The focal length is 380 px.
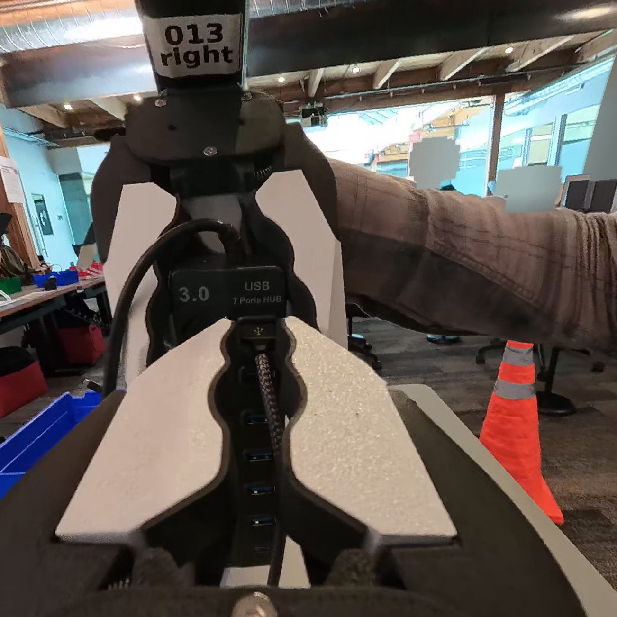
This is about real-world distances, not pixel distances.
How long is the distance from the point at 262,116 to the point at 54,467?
6.74 inches

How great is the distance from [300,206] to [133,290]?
0.076 metres

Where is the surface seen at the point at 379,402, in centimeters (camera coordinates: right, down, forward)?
(1.6, 2.2, 9.0)

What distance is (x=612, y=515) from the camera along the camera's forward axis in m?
1.391

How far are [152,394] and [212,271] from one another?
67 millimetres

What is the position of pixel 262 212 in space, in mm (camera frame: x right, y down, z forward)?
(-21, -38, 161)

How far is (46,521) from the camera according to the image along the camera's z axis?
55 mm

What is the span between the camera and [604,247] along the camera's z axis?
12.45 inches

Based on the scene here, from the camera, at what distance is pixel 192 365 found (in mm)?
97

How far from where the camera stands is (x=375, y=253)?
28.5cm

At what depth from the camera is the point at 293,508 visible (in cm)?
6.7

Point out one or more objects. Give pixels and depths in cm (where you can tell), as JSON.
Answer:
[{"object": "long black USB hub", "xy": [226, 293], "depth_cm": 14.4}, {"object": "USB plug", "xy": [258, 331], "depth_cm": 13.8}, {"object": "blue bin", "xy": [24, 451], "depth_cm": 43.3}, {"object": "orange cone", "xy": [516, 426], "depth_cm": 137.9}, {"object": "braided cable", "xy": [267, 396]}]

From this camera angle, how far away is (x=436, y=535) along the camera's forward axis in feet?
0.203

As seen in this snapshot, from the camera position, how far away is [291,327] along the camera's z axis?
0.387ft
